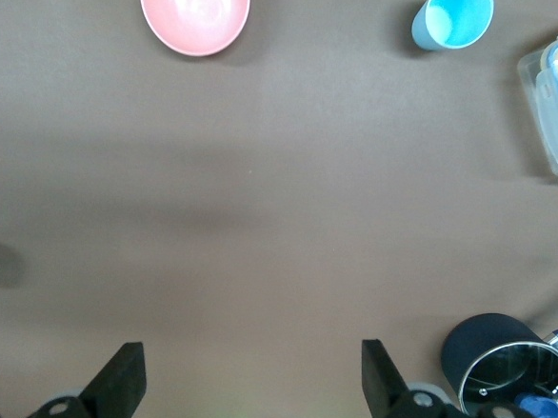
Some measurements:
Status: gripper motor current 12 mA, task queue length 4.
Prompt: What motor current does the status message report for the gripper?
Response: 12 mA

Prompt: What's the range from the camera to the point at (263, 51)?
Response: It's about 51.1 centimeters away.

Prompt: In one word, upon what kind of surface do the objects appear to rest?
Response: Table

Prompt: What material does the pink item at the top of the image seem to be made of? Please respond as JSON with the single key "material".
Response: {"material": "plastic"}

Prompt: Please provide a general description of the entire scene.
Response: The view looks down on a largely empty, plain greyish-brown surface with several household items around its edges. A pink bowl and a light blue cup are at the top, part of a clear container is at the right, and a dark, round pot is at the lower right. Two black gripper fingers extend into view from the bottom.

